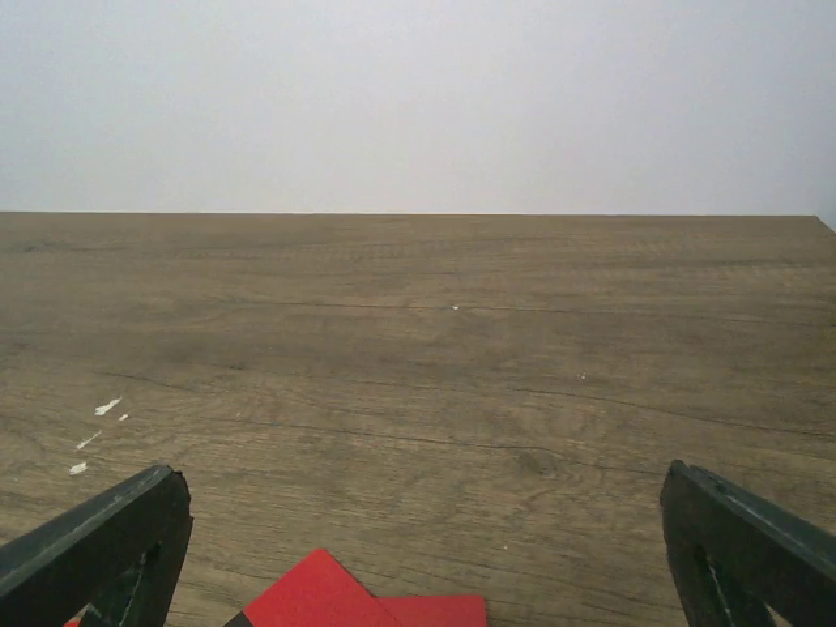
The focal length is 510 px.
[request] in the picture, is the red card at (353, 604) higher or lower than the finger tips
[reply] Lower
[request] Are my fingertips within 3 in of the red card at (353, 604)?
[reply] No
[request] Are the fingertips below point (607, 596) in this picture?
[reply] No
